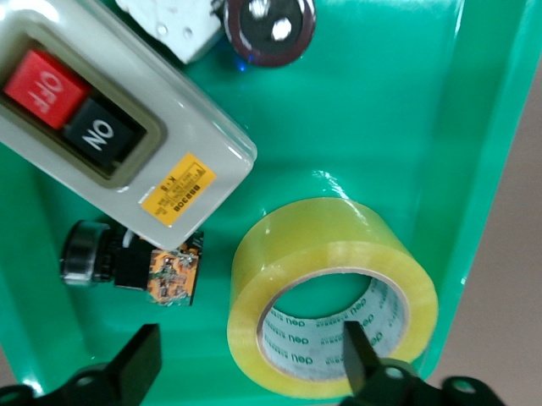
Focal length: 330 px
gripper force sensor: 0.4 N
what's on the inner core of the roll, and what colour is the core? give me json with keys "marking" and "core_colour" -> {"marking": "repeated printed text", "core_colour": "white"}
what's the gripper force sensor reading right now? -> the gripper force sensor reads 0.4 N.
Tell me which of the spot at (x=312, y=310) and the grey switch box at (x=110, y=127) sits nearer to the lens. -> The grey switch box at (x=110, y=127)
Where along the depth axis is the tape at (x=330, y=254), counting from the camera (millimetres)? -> Around 151 millimetres
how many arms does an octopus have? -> eight arms
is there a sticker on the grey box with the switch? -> yes, there is
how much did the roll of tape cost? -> i can't tell what the tape cost from a photo.
